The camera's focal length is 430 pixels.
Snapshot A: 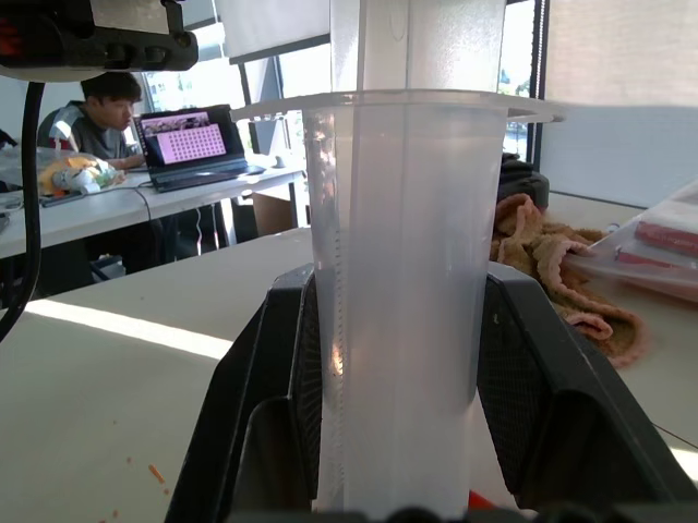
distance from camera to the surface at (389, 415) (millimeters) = 82
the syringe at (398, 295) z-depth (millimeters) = 76
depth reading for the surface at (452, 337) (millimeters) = 79
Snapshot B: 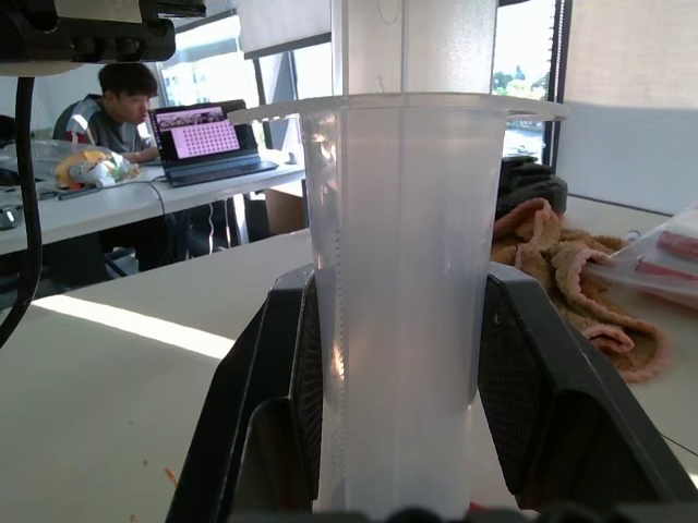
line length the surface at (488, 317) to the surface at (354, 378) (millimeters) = 28
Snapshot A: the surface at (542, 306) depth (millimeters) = 71
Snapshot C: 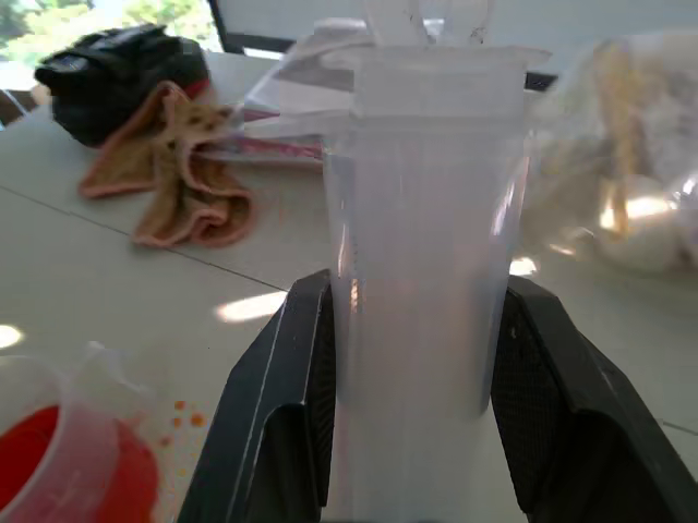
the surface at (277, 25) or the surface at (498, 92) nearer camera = surface at (498, 92)
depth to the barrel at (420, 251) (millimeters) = 71
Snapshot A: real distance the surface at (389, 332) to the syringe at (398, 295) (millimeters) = 7
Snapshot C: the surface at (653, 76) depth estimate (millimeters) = 365
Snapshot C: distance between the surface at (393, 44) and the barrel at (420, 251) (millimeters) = 34
